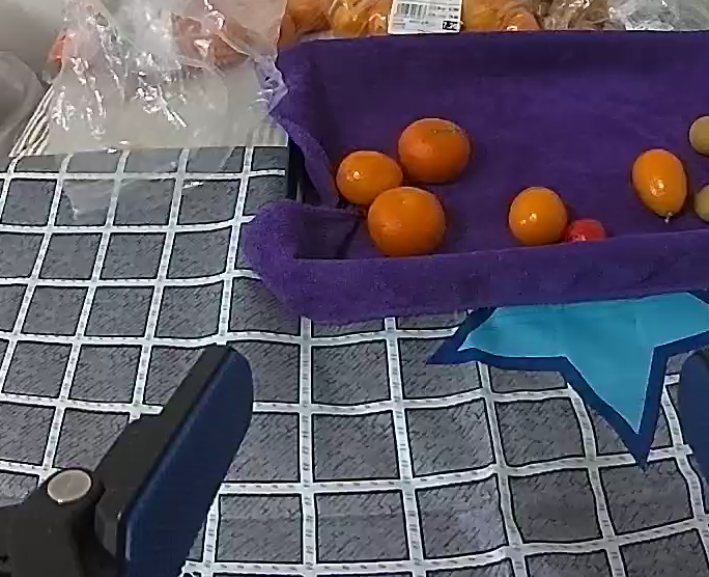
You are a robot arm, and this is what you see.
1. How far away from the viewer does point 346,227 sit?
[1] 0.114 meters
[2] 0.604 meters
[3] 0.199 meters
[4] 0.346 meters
[4]
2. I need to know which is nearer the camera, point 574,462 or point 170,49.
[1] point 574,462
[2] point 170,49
[1]
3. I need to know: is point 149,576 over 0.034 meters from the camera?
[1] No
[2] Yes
[2]
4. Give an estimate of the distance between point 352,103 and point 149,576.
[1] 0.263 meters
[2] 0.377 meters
[2]
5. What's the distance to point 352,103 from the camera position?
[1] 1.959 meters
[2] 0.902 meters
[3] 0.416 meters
[3]
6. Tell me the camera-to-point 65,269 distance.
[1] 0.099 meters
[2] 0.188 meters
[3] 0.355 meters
[3]
